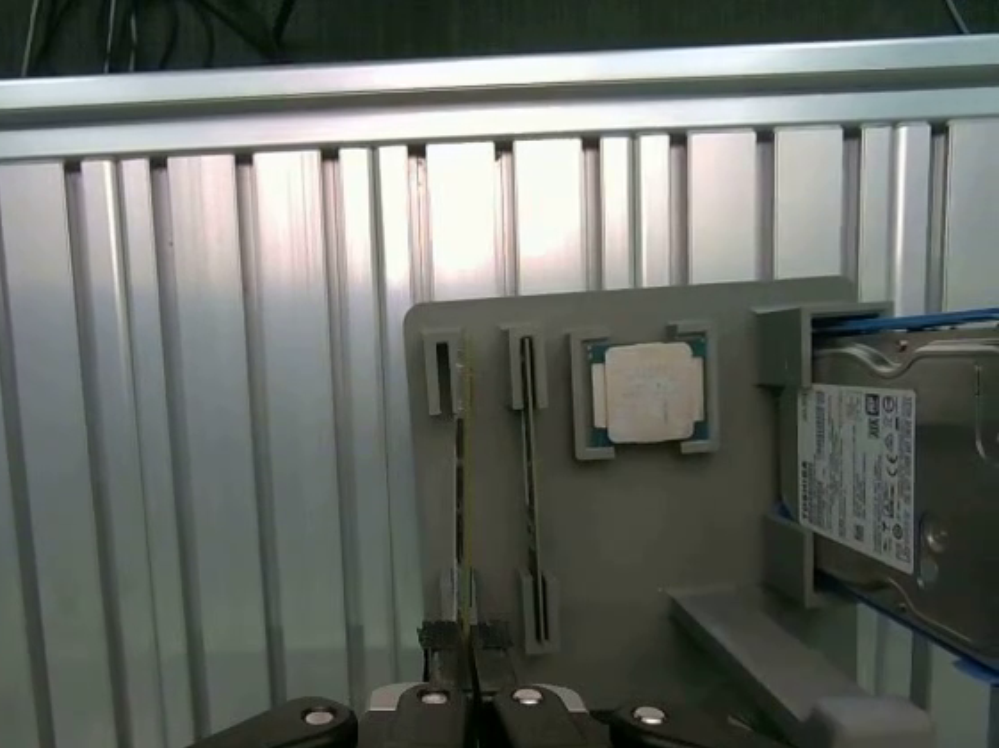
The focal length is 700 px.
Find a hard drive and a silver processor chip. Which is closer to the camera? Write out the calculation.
Hard drive: pixel (864, 471), depth ≈ 25.1 cm
Silver processor chip: pixel (649, 390), depth ≈ 30.5 cm
Compare the depths: 25.1 < 30.5
Answer: hard drive
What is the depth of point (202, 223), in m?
0.323
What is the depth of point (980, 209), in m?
0.319
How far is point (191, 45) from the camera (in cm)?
114.9
